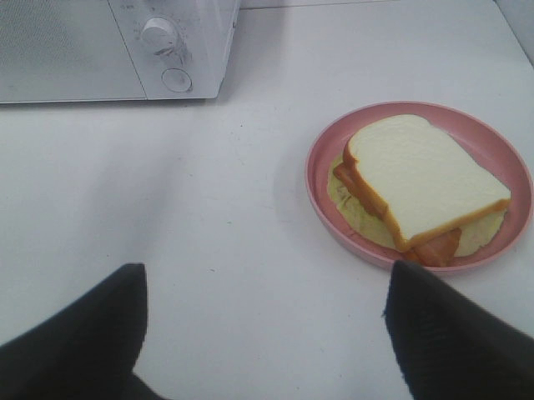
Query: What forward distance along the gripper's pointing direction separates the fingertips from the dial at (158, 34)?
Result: 37.3cm.
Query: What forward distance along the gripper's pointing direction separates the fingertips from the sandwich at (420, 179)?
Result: 24.7cm.
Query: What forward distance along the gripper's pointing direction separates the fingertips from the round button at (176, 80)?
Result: 42.3cm.
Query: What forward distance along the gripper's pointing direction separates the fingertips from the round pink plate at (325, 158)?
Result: 32.5cm.
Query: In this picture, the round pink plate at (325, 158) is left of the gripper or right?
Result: Right.
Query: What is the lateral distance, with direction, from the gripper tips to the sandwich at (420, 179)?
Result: Right 14.2cm.
